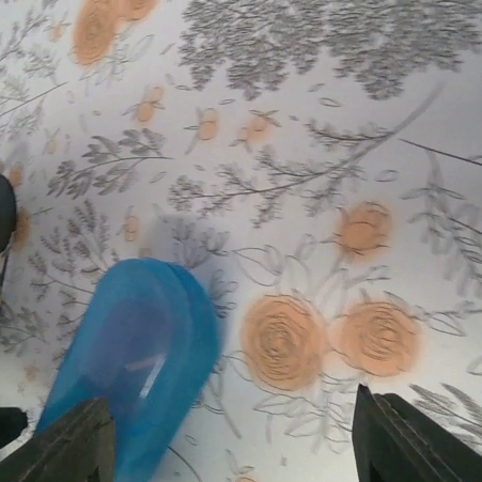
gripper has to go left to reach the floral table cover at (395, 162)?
no
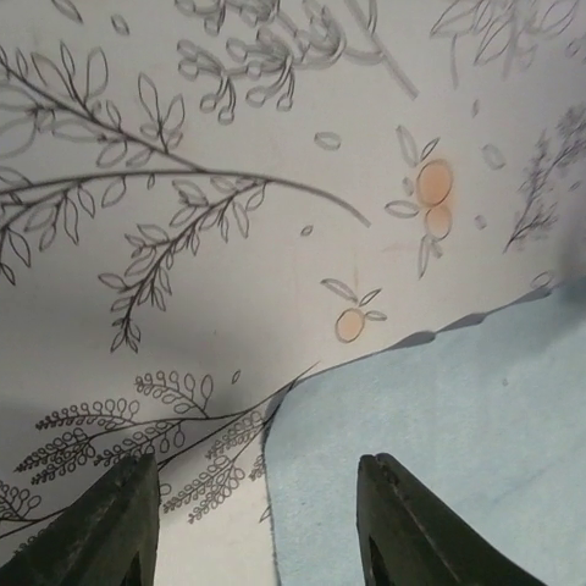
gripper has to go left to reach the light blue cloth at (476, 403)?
no
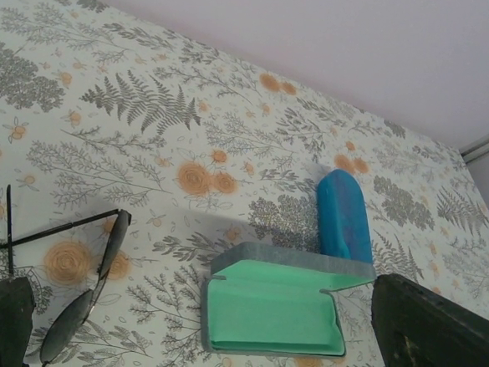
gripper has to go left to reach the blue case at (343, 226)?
no
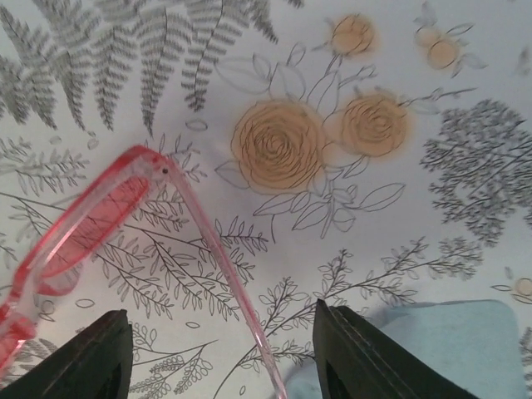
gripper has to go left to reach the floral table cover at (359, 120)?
no
